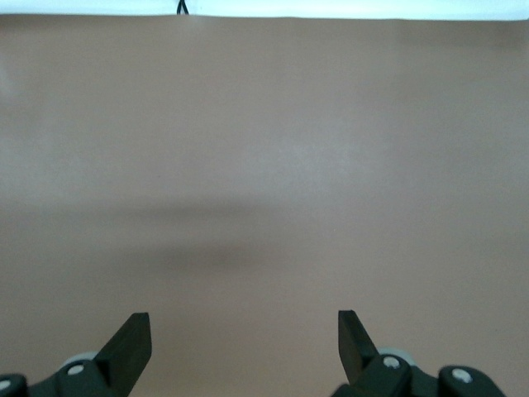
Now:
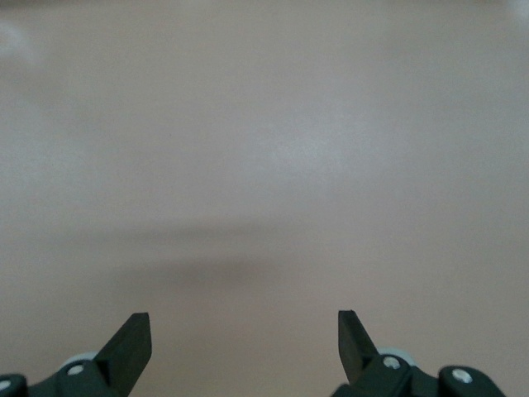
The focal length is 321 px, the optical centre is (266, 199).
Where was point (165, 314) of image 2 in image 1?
[146, 374]
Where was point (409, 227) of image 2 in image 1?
[415, 285]
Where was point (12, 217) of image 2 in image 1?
out of view
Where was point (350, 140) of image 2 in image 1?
[354, 189]
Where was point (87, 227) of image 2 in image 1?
[61, 276]
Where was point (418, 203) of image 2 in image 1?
[425, 259]
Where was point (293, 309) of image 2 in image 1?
[286, 371]
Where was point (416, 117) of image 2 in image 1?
[426, 167]
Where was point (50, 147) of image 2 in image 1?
[23, 186]
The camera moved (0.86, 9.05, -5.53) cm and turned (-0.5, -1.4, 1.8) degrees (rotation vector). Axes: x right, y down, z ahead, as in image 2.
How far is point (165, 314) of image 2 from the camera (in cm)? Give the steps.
Match in image 1: (146, 374)
Lens distortion: small
Corrected for the turn = (146, 374) rotated by (0.5, 1.4, -1.8) degrees = (161, 372)
Shift in y = 372 - 314 = 58 px
Pixels from centre = 372 - 199 = 173 px
Depth = (focal length * move down - pixels from centre * move ahead) / shift = (321 * 9.05 - 173 * (-5.53)) / 58 = (2905.05 - (-956.69)) / 58 = 3861.74 / 58 = 66.6 cm
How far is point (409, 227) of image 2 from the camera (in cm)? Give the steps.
Match in image 1: (415, 285)
Lens distortion: small
Corrected for the turn = (415, 285) rotated by (0.5, 1.4, -1.8) degrees = (427, 278)
Shift in y = 278 - 227 = 51 px
Pixels from centre = 278 - 199 = 79 px
Depth = (focal length * move down - pixels from centre * move ahead) / shift = (321 * 9.05 - 79 * (-5.53)) / 51 = (2905.05 - (-436.87)) / 51 = 3341.92 / 51 = 65.5 cm
